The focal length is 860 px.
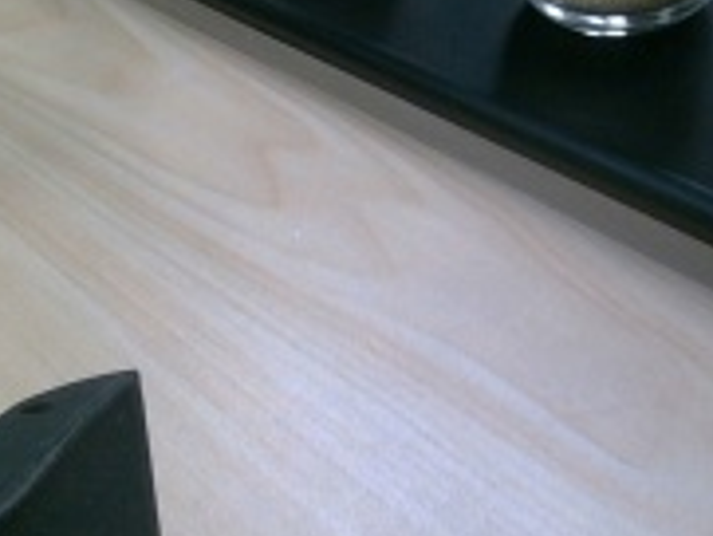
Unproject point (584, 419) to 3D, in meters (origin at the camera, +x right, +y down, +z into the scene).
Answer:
(0.041, 0.027, 0.148)

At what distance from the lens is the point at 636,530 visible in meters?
0.13

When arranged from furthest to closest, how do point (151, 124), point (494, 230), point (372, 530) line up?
point (151, 124), point (494, 230), point (372, 530)

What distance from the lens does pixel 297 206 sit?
8.01 inches

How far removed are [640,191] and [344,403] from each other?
0.07m

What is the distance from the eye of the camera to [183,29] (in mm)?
268

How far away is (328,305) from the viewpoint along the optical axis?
180mm

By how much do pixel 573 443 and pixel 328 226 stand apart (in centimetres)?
7.8

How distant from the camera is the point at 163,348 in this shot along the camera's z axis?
0.596 ft

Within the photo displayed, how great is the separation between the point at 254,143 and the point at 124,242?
41 mm

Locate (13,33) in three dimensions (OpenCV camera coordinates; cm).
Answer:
(-10.2, -7.0, 28.4)

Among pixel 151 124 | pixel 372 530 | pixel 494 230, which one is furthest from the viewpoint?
pixel 151 124

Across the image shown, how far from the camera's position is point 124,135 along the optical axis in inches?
9.28

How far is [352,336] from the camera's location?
6.82 inches

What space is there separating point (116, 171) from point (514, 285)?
0.354 feet

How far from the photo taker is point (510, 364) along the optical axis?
161 mm

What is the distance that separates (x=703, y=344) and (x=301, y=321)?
0.263ft

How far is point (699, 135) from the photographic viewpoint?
17.9cm

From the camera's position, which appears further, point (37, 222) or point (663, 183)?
point (37, 222)

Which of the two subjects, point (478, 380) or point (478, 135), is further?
point (478, 135)

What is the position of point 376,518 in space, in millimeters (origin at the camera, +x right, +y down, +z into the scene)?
(4, 43, 144)

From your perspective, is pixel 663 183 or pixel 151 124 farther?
pixel 151 124
